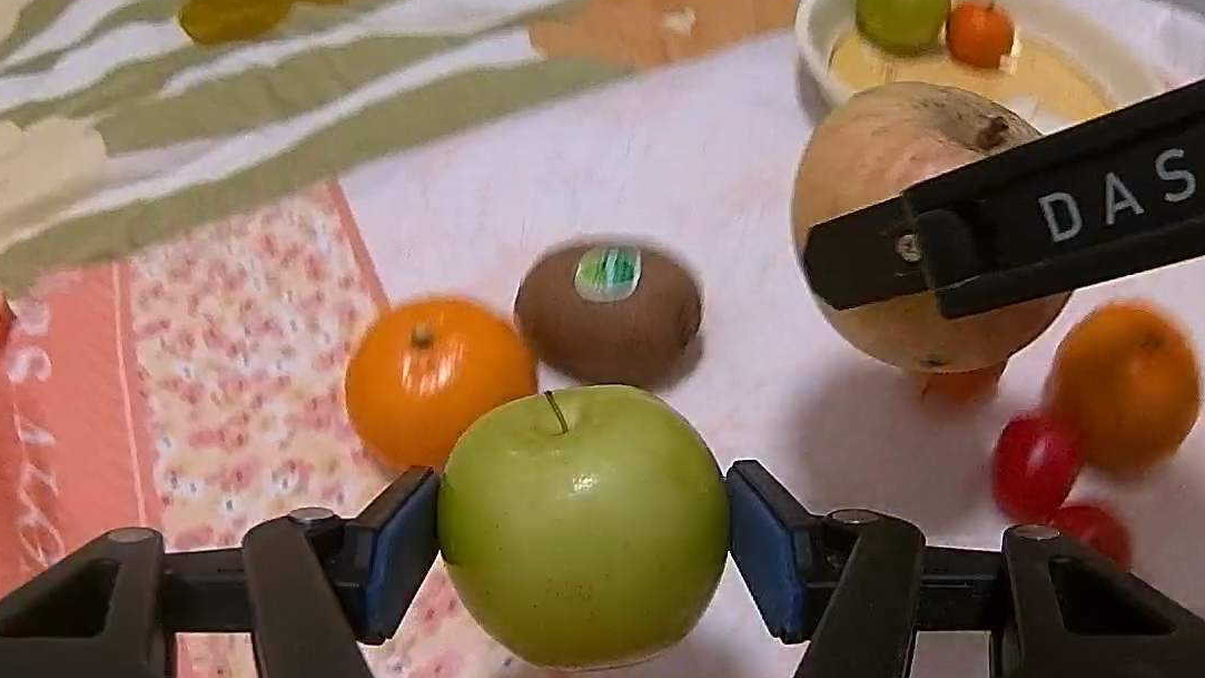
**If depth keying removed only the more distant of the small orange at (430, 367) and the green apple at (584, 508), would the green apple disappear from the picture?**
no

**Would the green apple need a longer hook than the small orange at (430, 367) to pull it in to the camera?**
no

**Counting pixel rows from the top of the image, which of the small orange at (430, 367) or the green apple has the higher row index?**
the green apple

